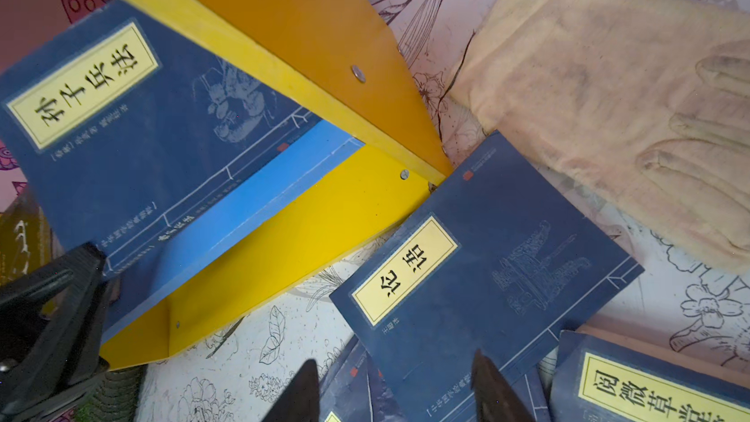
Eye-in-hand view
If the photo is cropped starting at the upper edge, would the navy book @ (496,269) be removed before the beige fabric glove? -> No
Of the beige fabric glove or the navy book, which one would someone be wrong to call the one on the right in this photo? -> The navy book
Does a leftward nudge carry the beige fabric glove away from the centre or toward the centre of the image? -> Toward the centre
